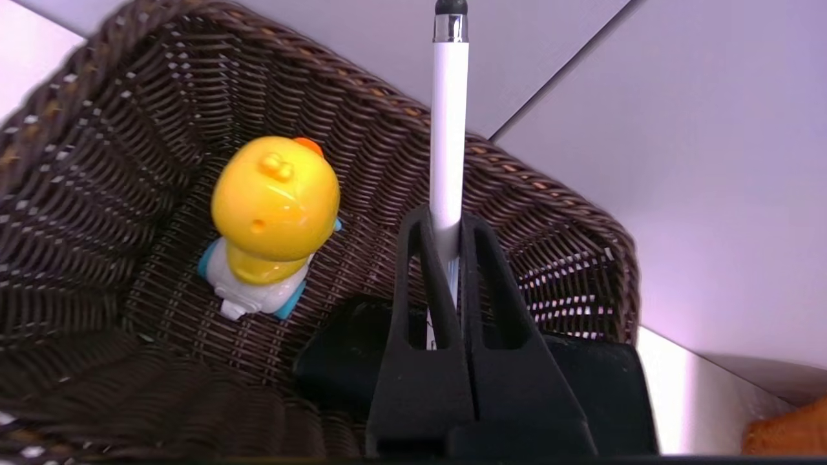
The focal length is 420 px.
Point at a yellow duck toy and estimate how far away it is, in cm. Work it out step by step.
Location: (276, 188)
Edge pixels: (213, 217), (325, 241)
Span in the image = sqrt((325 - 213)^2 + (241 - 217)^2) = 115 px
Actual span ≈ 4.4 cm
Distance from the camera = focal length * actual span / span in the image = 420 * 4.4 / 115 = 16.1 cm
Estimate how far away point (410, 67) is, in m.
0.208
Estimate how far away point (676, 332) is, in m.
0.371
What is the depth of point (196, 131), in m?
0.242
